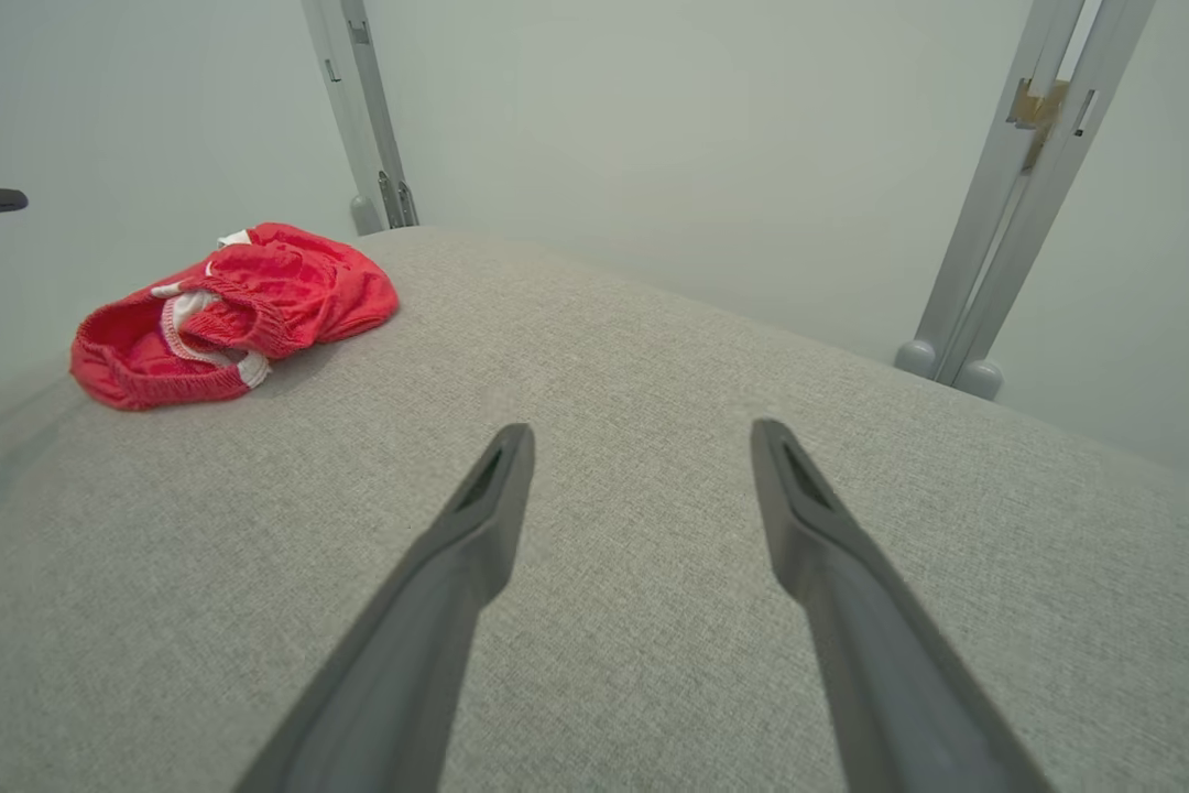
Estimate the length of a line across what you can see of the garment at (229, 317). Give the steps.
Physical size ≈ 19.7 cm
Endpoints: (86, 390), (358, 252)
Size in pixels = sqrt((358 - 86)^2 + (390 - 252)^2) = 305 px
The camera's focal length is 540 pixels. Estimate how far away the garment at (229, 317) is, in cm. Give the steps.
Depth = focal length * physical size / size in pixels = 540 * 19.7 / 305 = 34.9 cm
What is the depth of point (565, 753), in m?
0.169
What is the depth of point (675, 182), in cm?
69.2
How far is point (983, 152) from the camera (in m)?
0.479
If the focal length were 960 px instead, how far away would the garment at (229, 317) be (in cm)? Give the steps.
Depth = focal length * physical size / size in pixels = 960 * 19.7 / 305 = 62.0 cm
